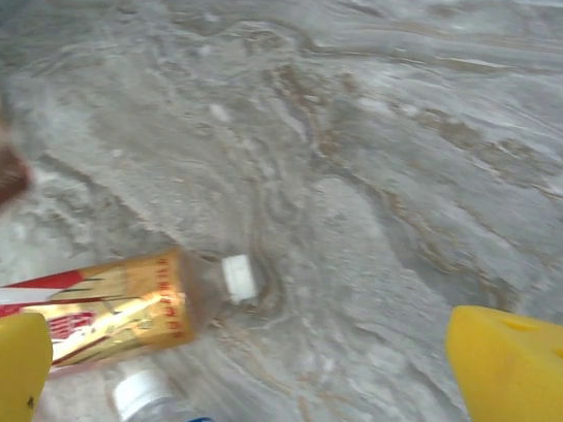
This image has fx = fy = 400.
[request] If a cursor moved straight across the picture from right to left, would it pass the white cap at (x=240, y=278) before the red-and-gold bottle at (x=110, y=316)?
[reply] Yes.
[request] If x increases rightward in the image, is the image x of the white cap at (x=240, y=278) minus the image x of the red-and-gold bottle at (x=110, y=316) negative or positive?
[reply] Positive.
